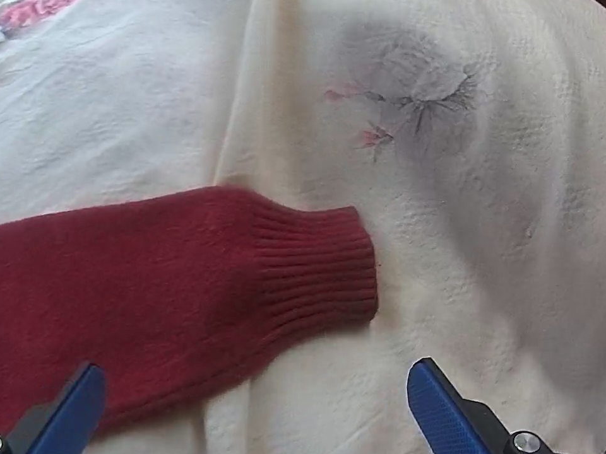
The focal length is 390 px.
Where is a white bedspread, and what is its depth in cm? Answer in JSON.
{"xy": [286, 26], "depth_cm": 23.0}
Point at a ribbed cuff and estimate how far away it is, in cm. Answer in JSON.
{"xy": [314, 257], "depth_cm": 19.5}
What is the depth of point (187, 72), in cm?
25.5
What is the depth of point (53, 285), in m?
0.187
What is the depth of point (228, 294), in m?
0.185
